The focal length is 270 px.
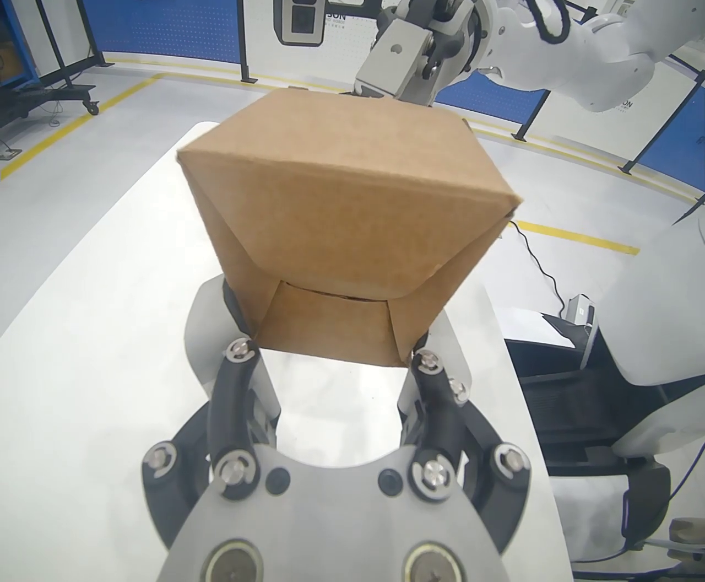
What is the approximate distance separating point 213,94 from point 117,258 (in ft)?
8.829

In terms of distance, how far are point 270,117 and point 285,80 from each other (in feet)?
10.826

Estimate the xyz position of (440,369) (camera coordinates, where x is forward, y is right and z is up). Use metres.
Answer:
(0.088, 0.035, -0.025)

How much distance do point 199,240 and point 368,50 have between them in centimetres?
293.4

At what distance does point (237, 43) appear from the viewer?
2.312 meters

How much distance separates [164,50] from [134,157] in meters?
1.854

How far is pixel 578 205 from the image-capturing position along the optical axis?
201.7 cm

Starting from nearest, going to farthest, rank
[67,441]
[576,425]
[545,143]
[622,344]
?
1. [67,441]
2. [622,344]
3. [576,425]
4. [545,143]

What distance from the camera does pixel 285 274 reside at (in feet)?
0.274

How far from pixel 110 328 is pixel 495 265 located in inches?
63.54

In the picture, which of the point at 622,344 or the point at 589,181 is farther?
the point at 589,181

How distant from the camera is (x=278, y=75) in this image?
253.1 cm

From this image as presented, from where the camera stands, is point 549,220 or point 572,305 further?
point 549,220

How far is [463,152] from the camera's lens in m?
0.067

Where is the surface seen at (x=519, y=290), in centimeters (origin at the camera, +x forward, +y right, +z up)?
(133.0, 94.3, 2.6)

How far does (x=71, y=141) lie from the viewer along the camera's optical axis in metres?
1.519

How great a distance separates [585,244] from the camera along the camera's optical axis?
5.563 ft

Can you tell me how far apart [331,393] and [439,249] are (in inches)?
9.68

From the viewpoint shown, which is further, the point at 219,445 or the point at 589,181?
the point at 589,181

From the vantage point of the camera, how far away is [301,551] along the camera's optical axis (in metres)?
0.046

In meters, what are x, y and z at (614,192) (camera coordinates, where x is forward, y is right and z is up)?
(2.320, 2.661, 0.989)

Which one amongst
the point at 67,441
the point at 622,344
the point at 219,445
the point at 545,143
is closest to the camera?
the point at 219,445

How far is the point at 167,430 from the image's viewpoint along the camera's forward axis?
22.9 centimetres
